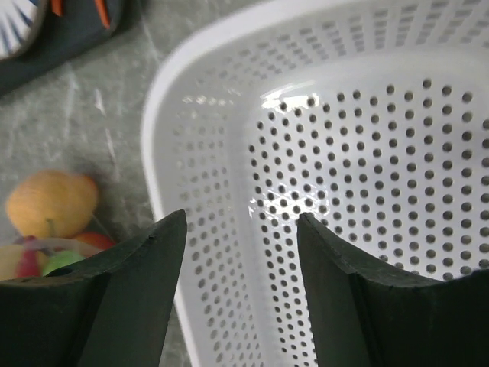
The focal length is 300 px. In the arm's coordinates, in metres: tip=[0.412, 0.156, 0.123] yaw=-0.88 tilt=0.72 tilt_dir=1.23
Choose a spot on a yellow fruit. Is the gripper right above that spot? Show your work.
Yellow fruit: at (53, 204)
Going straight down, the gripper lands at: (298, 172)
Error right in the picture ≈ -0.221 m
Error up in the picture ≈ -0.039 m
Picture right, in the arm's axes = (cos(yaw), sin(yaw)) = (cos(-0.88), sin(-0.88)) = (0.637, -0.771)
Picture up, in the arm's axes = (-sin(yaw), cos(yaw)) = (0.771, 0.637)
Move = error right × picture right + error up × picture up = -0.221 × (0.637, -0.771) + (-0.039) × (0.771, 0.637) = (-0.171, 0.146) m
Target = tip + move = (0.412, 0.156) + (-0.171, 0.146) = (0.241, 0.302) m
Distance to move = √((-0.171)² + 0.146²) = 0.225 m
Lined up (within 0.02 m)? 0.225 ≥ 0.02, so no
